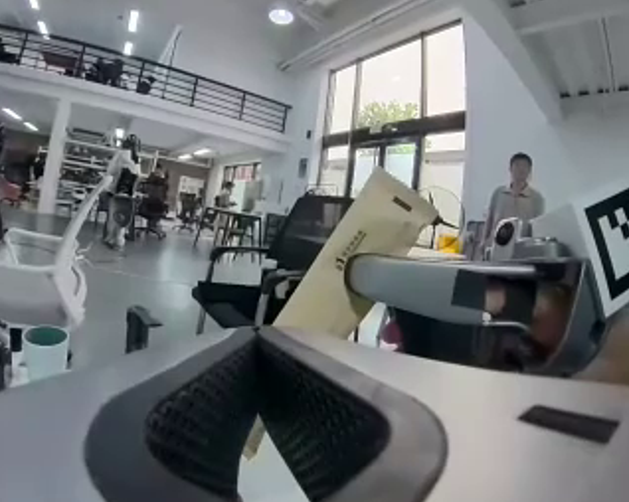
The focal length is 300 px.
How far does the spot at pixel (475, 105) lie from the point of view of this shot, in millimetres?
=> 3535 millimetres
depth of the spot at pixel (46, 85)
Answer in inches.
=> 129.5 inches
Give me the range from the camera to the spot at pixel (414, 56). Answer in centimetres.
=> 442.9 centimetres
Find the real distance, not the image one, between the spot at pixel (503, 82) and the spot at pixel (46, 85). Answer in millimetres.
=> 7074 millimetres
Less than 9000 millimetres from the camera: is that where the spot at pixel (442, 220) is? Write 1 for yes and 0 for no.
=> 1
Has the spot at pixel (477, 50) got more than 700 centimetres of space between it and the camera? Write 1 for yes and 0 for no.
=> 0
